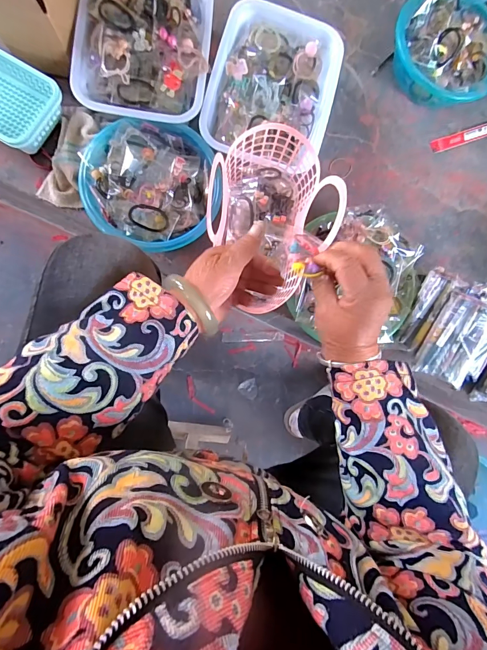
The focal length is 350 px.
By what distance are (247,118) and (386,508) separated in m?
0.618

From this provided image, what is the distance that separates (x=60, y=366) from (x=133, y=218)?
35.8cm

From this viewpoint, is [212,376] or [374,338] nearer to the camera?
[374,338]

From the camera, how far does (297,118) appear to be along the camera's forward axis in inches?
24.79

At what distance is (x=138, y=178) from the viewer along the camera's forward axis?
57.8 centimetres

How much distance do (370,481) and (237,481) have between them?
5.50 inches

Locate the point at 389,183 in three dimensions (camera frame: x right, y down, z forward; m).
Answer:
(0.297, -0.287, 0.708)

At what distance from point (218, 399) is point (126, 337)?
538 millimetres

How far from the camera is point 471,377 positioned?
0.674m

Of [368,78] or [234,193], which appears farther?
[368,78]

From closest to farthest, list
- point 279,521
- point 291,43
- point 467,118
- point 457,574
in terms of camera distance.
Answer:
point 279,521 < point 457,574 < point 291,43 < point 467,118

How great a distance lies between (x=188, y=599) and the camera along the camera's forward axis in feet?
0.453

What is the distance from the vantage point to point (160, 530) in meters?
0.205

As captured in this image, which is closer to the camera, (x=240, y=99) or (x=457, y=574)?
(x=457, y=574)

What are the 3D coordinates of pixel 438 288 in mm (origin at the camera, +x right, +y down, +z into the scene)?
(342, -63, 607)

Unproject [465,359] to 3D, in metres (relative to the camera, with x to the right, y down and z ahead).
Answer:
(0.381, 0.060, 0.592)

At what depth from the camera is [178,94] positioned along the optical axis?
0.591 m

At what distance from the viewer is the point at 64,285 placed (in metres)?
0.341

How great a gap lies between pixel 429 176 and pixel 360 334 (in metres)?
0.580

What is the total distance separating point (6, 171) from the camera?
24.93 inches

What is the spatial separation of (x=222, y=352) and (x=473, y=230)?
1.994 ft

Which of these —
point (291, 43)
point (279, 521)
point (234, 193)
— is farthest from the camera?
point (291, 43)

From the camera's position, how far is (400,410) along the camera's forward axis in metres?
0.331
